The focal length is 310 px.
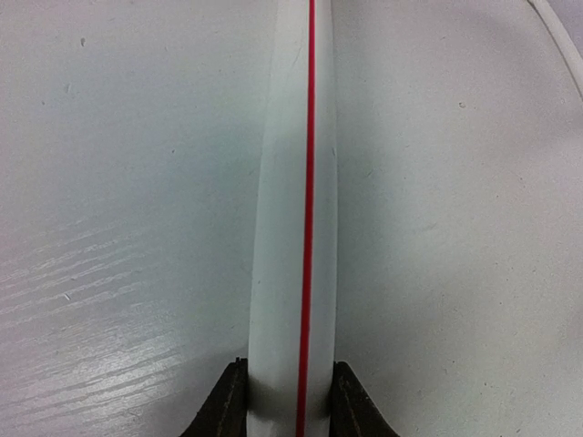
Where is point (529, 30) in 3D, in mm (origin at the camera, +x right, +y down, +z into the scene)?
(270, -208, 228)

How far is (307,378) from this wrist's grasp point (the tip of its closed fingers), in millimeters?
14

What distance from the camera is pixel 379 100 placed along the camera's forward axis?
0.427 ft

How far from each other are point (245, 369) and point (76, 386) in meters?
0.058

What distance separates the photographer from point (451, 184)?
0.426 feet

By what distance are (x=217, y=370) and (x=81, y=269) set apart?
5.5 cm

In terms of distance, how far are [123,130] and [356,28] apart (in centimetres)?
12.3

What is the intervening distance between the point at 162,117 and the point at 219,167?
2.9 centimetres

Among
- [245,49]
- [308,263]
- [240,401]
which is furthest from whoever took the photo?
[245,49]

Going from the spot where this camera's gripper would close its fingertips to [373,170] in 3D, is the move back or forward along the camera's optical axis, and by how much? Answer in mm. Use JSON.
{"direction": "forward", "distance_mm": 26}

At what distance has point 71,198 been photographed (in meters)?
0.089

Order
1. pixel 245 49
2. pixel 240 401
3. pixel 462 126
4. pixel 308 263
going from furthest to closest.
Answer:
pixel 462 126 > pixel 245 49 > pixel 308 263 > pixel 240 401

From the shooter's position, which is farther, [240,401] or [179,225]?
[179,225]

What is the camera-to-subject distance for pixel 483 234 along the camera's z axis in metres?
0.129

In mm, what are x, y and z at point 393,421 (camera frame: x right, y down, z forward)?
(42, 78, 99)

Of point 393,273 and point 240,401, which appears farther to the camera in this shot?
point 393,273

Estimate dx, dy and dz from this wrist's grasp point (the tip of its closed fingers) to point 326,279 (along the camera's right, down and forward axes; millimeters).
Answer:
(11, -32, 5)

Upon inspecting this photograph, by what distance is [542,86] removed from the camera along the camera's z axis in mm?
195

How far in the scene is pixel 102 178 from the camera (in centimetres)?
9.4

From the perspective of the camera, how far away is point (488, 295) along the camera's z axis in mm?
122

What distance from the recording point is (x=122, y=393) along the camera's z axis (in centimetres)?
8.0

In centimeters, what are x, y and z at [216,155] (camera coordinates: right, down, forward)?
(-2.4, -2.2, 10.5)

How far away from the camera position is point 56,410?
7.2cm

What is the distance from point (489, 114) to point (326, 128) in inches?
4.56

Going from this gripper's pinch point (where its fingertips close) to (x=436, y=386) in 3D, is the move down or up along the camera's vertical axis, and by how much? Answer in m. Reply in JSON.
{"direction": "down", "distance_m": 0.018}

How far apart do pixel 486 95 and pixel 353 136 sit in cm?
11.3
